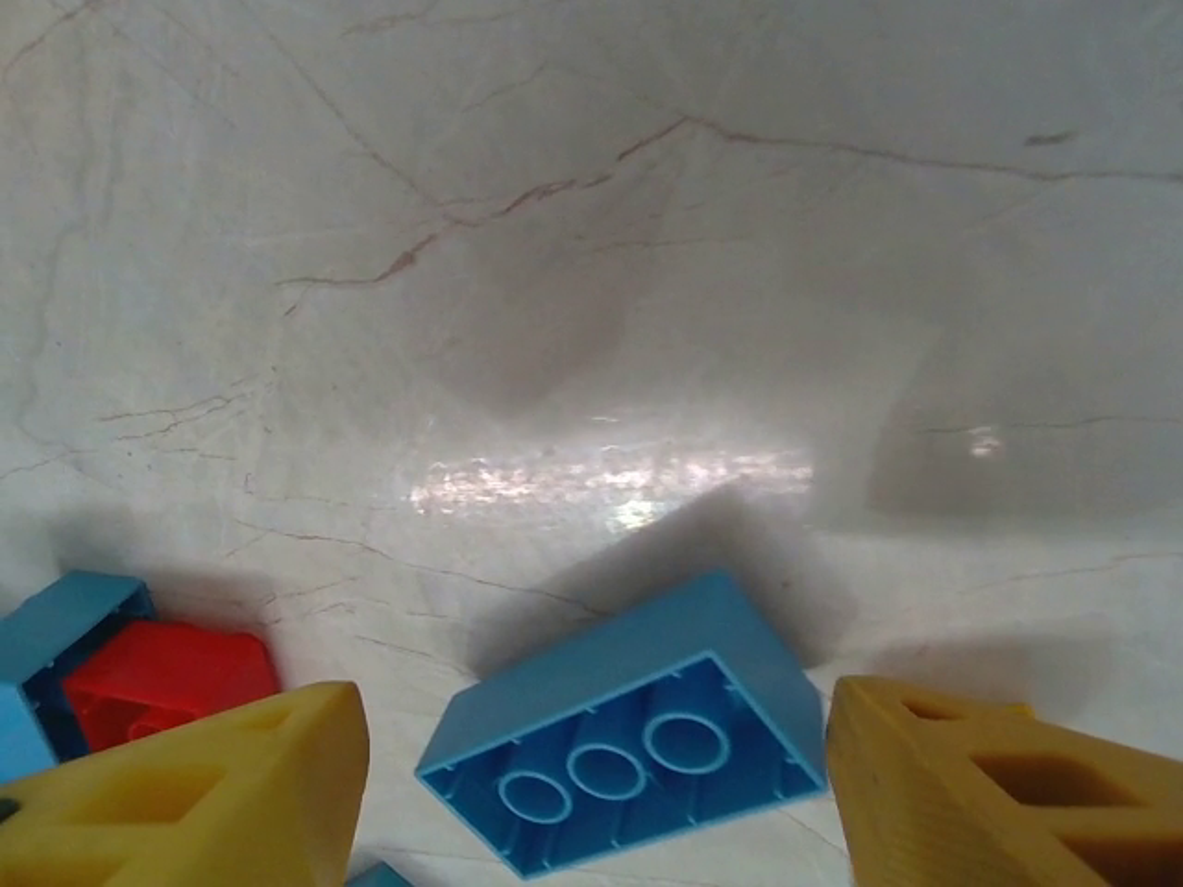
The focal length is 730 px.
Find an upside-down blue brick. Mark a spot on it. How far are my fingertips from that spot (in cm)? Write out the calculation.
Where the fingertips would meet: pixel (594, 720), depth ≈ 9.3 cm
Upside-down blue brick: pixel (629, 749), depth ≈ 11.4 cm
Forward = object depth - fingertip depth = 11.4 - 9.3 = 2.1 cm
Right of the fingertips ≈ 0.6 cm
Down from the fingertips ≈ 1.3 cm
Total distance = sqrt(forward^2 + right^2 + down^2) = sqrt(2.1^2 + 0.6^2 + 1.3^2) = 2.5 cm
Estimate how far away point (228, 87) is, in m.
0.104
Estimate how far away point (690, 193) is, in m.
0.097
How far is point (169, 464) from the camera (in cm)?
14.0
